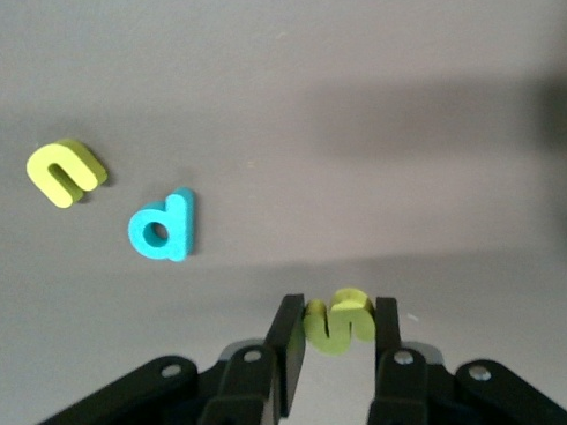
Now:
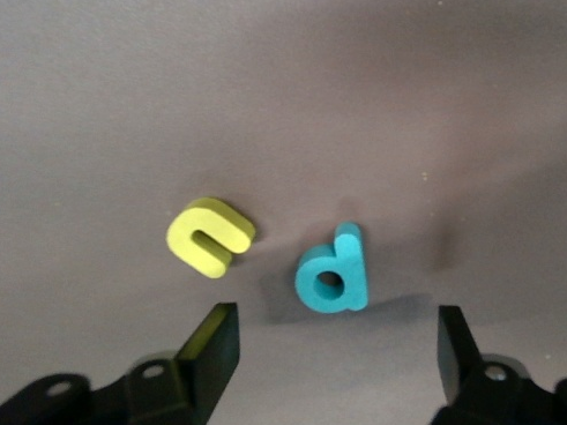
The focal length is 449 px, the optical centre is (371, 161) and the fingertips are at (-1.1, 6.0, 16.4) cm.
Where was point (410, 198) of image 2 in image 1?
[236, 179]
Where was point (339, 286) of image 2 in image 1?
[164, 237]
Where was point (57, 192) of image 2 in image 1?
out of view
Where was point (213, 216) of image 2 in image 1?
[71, 155]
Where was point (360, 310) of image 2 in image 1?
[178, 261]
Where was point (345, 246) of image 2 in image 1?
[175, 205]
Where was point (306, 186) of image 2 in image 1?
[157, 150]
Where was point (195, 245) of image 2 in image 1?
[51, 176]
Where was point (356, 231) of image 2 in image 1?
[188, 195]
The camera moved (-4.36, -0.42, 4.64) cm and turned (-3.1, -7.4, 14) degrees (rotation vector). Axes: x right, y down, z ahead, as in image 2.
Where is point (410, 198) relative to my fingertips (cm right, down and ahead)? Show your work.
In image 1: (236, 179)
Lens distortion: small
Without the rotation = (236, 179) rotated by (3.1, 7.4, -14) degrees = (302, 179)
Parallax in x = 302 - 410 = -108 px
Pixels from centre = 302 - 371 = -69 px
Depth = (focal length * move right - pixels from centre * move ahead) / parallax = (449 * (-4.36) - (-69) * 4.64) / (-108) = (-1957.64 - (-320.16)) / (-108) = -1637.48 / (-108) = 15.2 cm
Right of the camera = (x - centre x) * depth / focal length = (410 - 371) * 15.2 / 449 = 1.3 cm
Down from the camera = (y - centre y) * depth / focal length = (198 - 161) * 15.2 / 449 = 1.3 cm
From the fingertips = (right, down, depth) - fingertips = (1.3, 1.3, 15.2) - (-1.1, 6.0, 16.4) = (2.4, -4.7, -1.2) cm
Between the fingers? no
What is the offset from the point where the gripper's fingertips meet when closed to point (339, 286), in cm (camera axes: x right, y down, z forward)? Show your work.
In image 1: (164, 237)
Lens distortion: small
Without the rotation = (164, 237) rotated by (3.1, 7.4, -14) degrees = (252, 248)
Parallax in x = 252 - 339 = -87 px
Pixels from centre = 252 - 371 = -119 px
Depth = (focal length * move right - pixels from centre * move ahead) / parallax = (449 * (-4.36) - (-119) * 4.64) / (-87) = (-1957.64 - (-552.16)) / (-87) = -1405.48 / (-87) = 16.2 cm
Right of the camera = (x - centre x) * depth / focal length = (339 - 371) * 16.2 / 449 = -1.2 cm
Down from the camera = (y - centre y) * depth / focal length = (286 - 161) * 16.2 / 449 = 4.5 cm
From the fingertips = (right, down, depth) - fingertips = (-1.2, 4.5, 16.2) - (-1.1, 6.0, 16.4) = (-0.1, -1.5, -0.2) cm
Between the fingers? maybe
